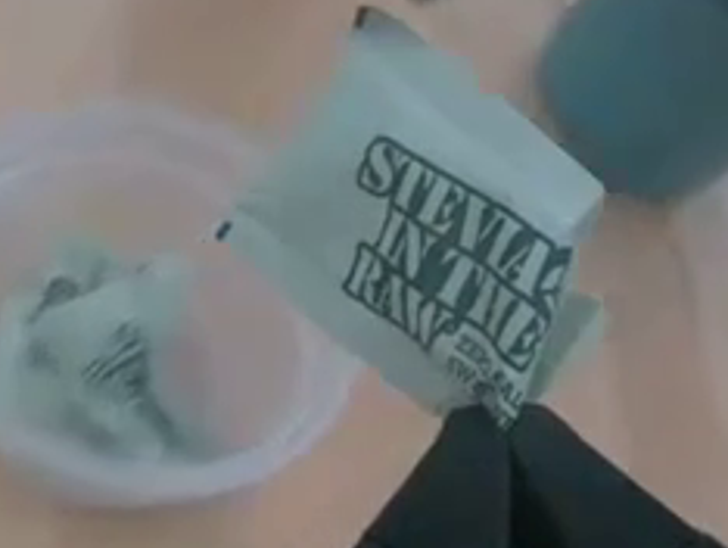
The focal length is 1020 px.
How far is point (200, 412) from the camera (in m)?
0.267
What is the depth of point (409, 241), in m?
0.113
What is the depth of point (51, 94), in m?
0.314
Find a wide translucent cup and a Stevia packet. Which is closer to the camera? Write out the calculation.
Wide translucent cup: pixel (135, 337), depth ≈ 26.7 cm
Stevia packet: pixel (412, 250), depth ≈ 11.3 cm
Comparison: 11.3 < 26.7
Answer: Stevia packet
